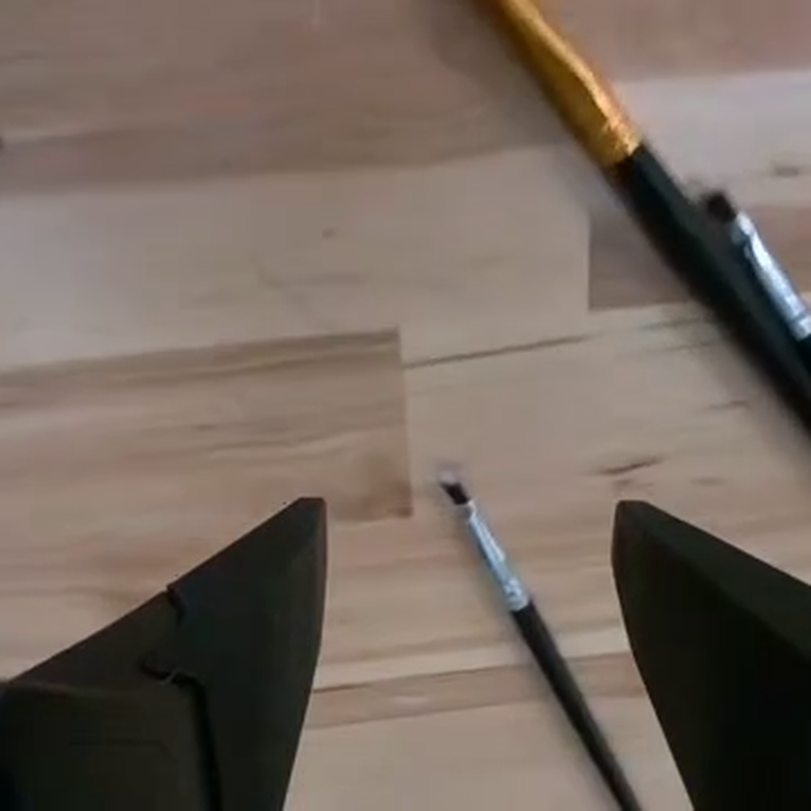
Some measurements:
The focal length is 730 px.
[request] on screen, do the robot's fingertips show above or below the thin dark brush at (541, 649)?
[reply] Above
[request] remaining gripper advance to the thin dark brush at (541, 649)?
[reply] Roughly 6.8 centimeters
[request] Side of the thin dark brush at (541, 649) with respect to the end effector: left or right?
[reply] Right
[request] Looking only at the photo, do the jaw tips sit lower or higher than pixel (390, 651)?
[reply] Higher
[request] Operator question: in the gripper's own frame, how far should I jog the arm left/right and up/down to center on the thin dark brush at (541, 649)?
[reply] 2.8 centimeters right, 7.3 centimeters down
